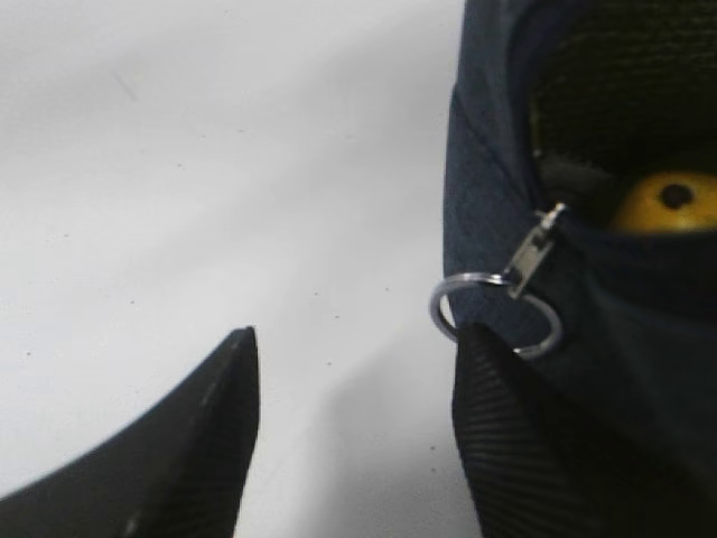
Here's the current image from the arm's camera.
Question: Which lies at a shorter distance from the camera: pixel (420, 221) or pixel (285, 353)?
(A) pixel (285, 353)
(B) pixel (420, 221)
Answer: A

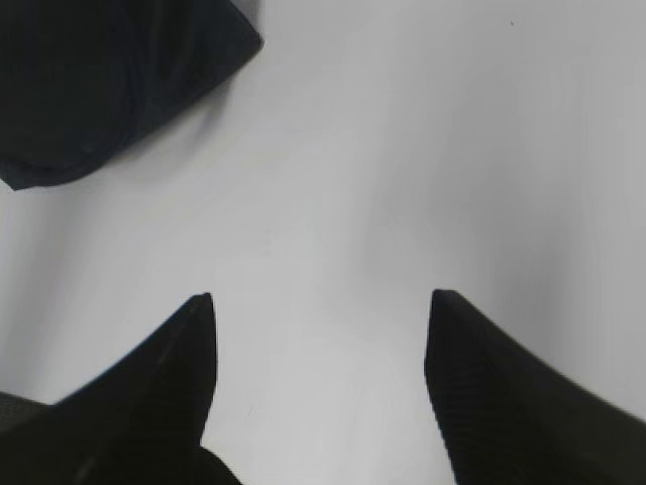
Question: Which lies at a shorter distance from the camera: pixel (20, 447) or pixel (338, 105)?
(A) pixel (20, 447)
(B) pixel (338, 105)
Answer: A

